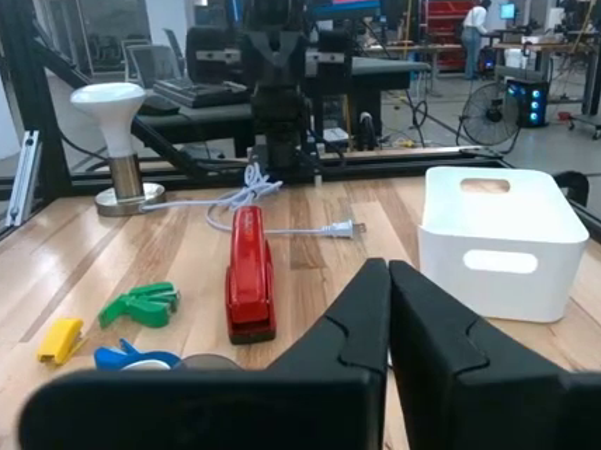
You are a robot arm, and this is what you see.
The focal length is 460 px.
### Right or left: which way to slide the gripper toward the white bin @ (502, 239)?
Right.

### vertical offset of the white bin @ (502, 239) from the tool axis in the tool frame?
4.1in down.

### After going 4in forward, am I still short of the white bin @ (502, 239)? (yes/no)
Yes.

